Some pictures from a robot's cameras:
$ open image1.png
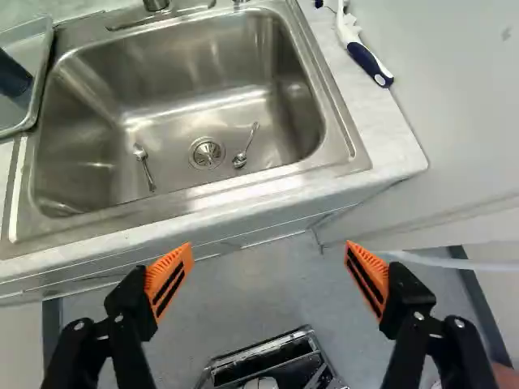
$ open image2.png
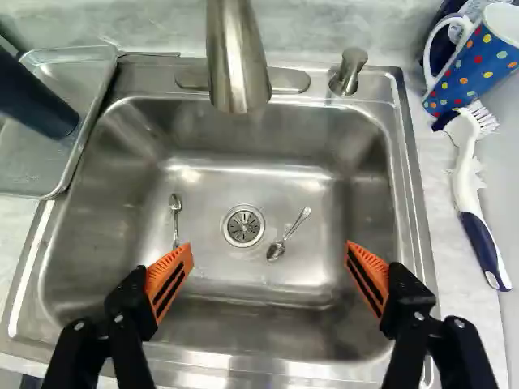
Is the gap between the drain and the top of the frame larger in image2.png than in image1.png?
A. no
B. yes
B

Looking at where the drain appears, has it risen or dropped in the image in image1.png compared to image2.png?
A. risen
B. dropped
A

